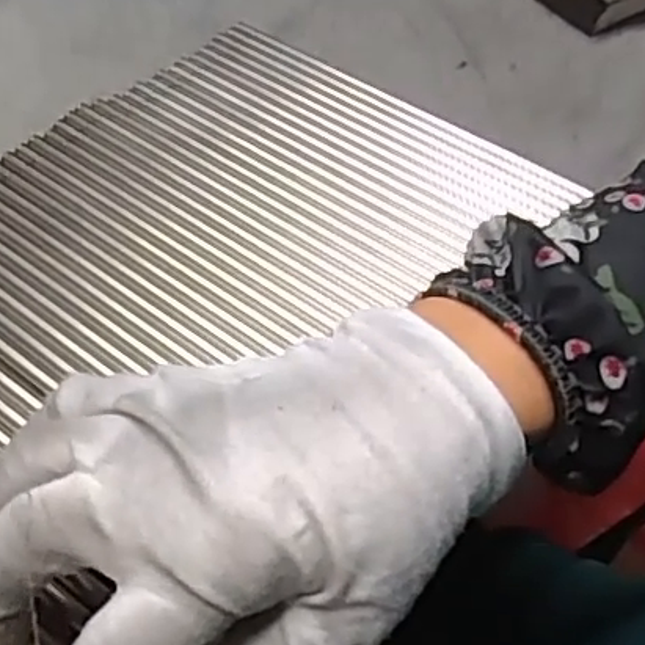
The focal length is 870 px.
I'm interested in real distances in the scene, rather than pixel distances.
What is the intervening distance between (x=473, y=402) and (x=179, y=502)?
0.261 feet

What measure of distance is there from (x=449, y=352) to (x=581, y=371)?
0.119ft

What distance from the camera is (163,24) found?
44.7cm

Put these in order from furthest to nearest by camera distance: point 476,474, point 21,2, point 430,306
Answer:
1. point 21,2
2. point 430,306
3. point 476,474

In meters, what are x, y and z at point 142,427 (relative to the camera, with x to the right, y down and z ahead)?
(-0.046, 0.027, 0.221)

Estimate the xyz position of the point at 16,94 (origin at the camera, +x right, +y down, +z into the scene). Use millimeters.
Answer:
(-144, -108, 392)

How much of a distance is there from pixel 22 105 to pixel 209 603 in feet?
0.90

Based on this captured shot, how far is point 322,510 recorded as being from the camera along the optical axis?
8.29 inches

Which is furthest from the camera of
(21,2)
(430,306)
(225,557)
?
(21,2)

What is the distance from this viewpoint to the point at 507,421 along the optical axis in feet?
0.78

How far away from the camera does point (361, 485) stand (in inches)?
8.53

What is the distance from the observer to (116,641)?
19.5cm

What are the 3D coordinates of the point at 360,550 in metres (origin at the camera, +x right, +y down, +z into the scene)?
(0.008, 0.053, 0.212)

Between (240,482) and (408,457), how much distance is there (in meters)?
0.04

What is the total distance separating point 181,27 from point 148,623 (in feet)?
1.11

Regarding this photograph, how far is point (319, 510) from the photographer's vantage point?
0.691 feet

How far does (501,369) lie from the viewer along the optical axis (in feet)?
0.81

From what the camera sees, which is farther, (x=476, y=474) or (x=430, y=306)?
(x=430, y=306)

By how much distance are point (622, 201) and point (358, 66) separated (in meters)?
0.20

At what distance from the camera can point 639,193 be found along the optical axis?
28.4cm

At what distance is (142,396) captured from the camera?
0.23m

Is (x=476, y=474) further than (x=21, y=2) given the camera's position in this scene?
No
